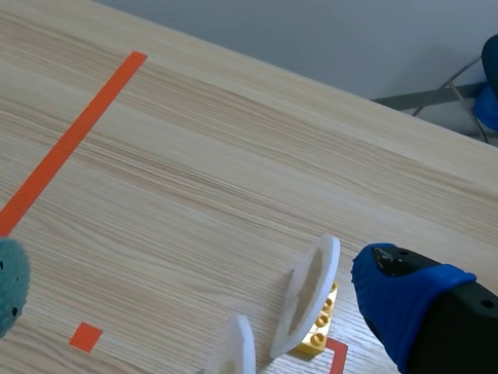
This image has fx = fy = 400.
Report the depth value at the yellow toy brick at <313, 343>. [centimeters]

32.6 centimetres

